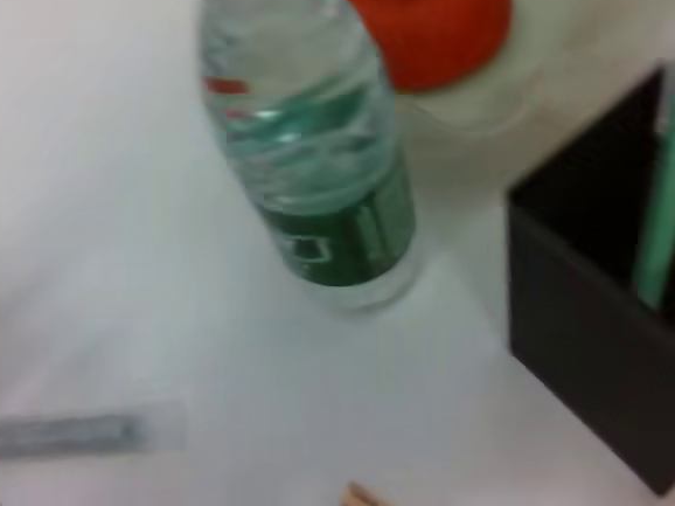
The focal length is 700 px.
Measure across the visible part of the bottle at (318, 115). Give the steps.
Real size ≈ 5.5 cm
Edge pixels: (217, 137), (391, 101)
Apparent size = √((391 - 217)² + (137 - 101)²) = 178 px
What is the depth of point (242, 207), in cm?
34.0
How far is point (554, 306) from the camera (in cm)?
20.9
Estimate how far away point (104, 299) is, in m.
0.330
